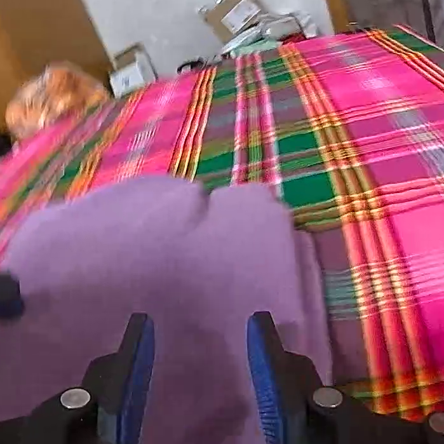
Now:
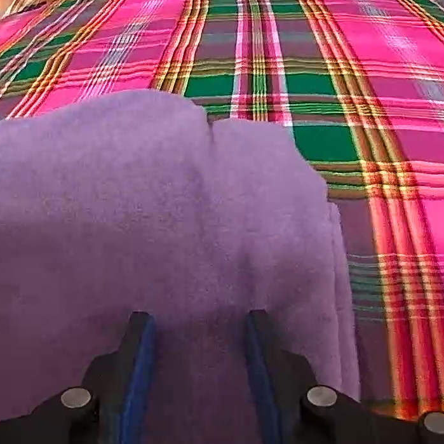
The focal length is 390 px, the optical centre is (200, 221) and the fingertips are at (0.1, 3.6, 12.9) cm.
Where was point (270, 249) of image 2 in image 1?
[253, 278]
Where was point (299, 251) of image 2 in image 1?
[276, 277]
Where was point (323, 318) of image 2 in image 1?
[297, 325]
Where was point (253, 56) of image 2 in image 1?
[249, 130]
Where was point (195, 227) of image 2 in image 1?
[194, 270]
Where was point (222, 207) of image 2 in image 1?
[213, 252]
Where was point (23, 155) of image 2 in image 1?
[58, 233]
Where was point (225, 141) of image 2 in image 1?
[217, 202]
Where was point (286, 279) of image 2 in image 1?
[266, 300]
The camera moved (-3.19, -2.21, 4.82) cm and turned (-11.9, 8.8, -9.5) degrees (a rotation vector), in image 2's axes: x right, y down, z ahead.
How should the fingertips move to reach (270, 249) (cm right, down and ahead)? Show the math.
Same point in image 1: (253, 278)
Lens distortion: small
Corrected for the turn = (253, 278) rotated by (11.9, -8.8, 9.5) degrees = (189, 200)
Shift in x = 189 − 270 = -81 px
Pixels from centre = 189 − 200 = -11 px
Depth = (focal length × move right − pixels from centre × move ahead) / shift = (390 × (-3.19) − (-11) × 4.82) / (-81) = (-1244.1 − (-53.02)) / (-81) = -1191.08 / (-81) = 14.7 cm
Right of the camera = (x − centre x) × depth / focal length = (270 − 200) × 14.7 / 390 = 2.6 cm
Down from the camera = (y − centre y) × depth / focal length = (249 − 221) × 14.7 / 390 = 1.1 cm
From the fingertips = (right, down, depth) − fingertips = (2.6, 1.1, 14.7) − (0.1, 3.6, 12.9) = (2.5, -2.5, 1.8) cm
Between the fingers? no
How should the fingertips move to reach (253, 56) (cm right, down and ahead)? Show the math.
Same point in image 1: (249, 130)
Lens distortion: large, but it has little effect on this depth
Corrected for the turn = (249, 130) rotated by (11.9, -8.8, 9.5) degrees = (212, 46)
Shift in x = 212 − 253 = -41 px
Pixels from centre = 212 − 200 = 12 px
Depth = (focal length × move right − pixels from centre × move ahead) / shift = (390 × (-3.19) − 12 × 4.82) / (-41) = (-1244.1 − 57.84) / (-41) = -1301.94 / (-41) = 31.8 cm
Right of the camera ≈ 4.6 cm
Down from the camera ≈ -14.3 cm
From the fingertips = (right, down, depth) − fingertips = (4.6, -14.3, 31.8) − (0.1, 3.6, 12.9) = (4.5, -17.9, 18.9) cm
Between the fingers? no
